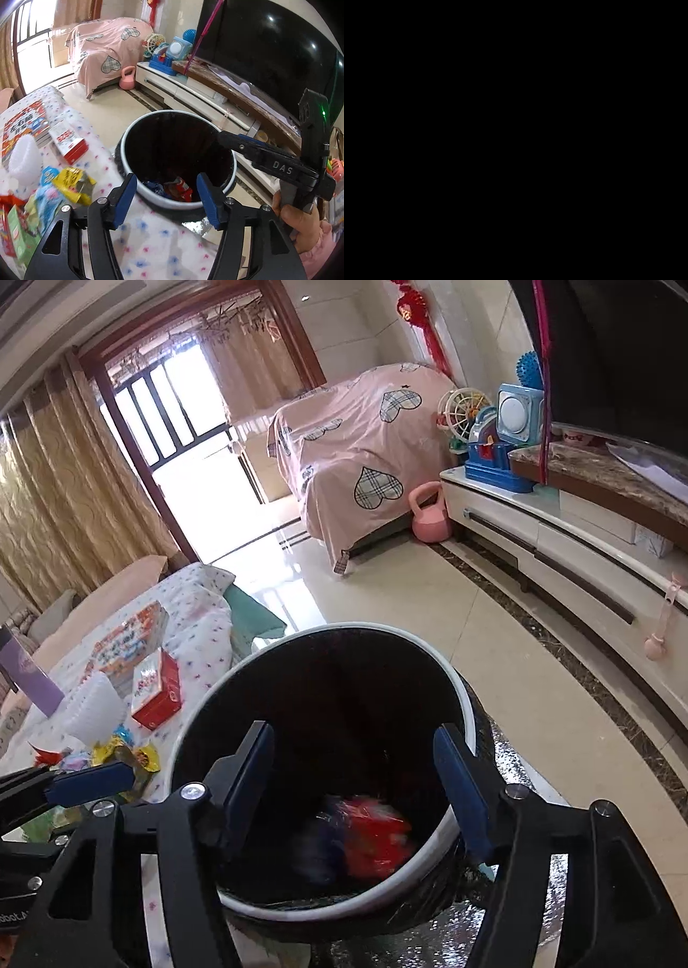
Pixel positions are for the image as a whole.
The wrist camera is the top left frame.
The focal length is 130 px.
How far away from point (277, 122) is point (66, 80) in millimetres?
2476

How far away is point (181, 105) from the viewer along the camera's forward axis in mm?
970

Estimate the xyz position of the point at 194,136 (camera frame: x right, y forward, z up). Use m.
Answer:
(0.067, 0.300, 0.013)

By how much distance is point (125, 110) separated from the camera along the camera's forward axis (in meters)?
1.085

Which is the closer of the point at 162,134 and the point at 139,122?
the point at 139,122

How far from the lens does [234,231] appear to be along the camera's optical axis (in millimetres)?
47

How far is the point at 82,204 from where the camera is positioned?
129 mm

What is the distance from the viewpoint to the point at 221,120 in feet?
2.563

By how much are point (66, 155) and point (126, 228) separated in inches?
5.71

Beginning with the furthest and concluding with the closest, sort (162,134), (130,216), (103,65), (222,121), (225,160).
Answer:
(103,65) → (222,121) → (162,134) → (225,160) → (130,216)

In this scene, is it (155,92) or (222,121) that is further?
(155,92)

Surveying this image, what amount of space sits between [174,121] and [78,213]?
10.14 inches

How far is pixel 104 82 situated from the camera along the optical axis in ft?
3.712

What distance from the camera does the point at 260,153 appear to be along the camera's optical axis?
9.9 cm

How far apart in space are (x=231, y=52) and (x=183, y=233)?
102.5 centimetres

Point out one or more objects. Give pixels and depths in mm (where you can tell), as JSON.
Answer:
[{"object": "picture book", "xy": [23, 129]}, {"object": "round trash bin", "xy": [129, 138], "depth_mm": 223}, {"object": "red-and-white box", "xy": [68, 142], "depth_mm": 185}, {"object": "pink kettlebell", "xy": [127, 77], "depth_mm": 1245}, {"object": "large TV", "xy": [269, 49]}, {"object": "white plastic tray", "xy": [23, 159]}]

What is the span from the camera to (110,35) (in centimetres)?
99.7

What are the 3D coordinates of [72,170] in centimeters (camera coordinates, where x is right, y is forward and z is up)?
(-12.2, 14.1, -3.7)
